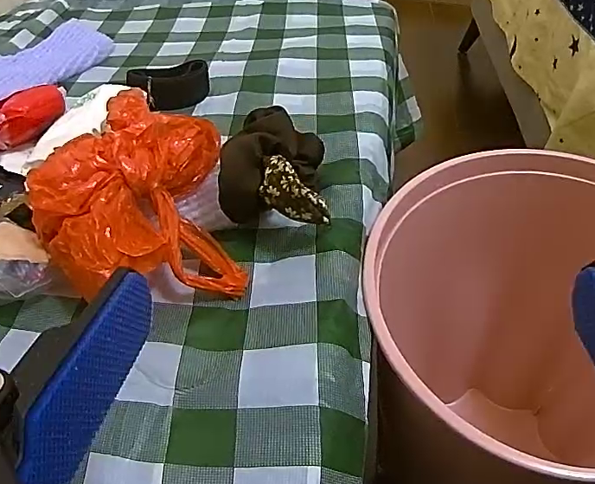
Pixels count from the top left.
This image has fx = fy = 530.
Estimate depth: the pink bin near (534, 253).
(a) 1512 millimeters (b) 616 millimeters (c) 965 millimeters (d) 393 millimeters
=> (d) 393 millimeters
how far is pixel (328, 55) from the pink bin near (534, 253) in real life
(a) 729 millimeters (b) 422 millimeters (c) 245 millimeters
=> (c) 245 millimeters
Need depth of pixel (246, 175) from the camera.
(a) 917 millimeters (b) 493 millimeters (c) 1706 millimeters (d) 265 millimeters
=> (d) 265 millimeters
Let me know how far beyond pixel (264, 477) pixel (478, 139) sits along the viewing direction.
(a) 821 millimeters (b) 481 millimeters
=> (a) 821 millimeters
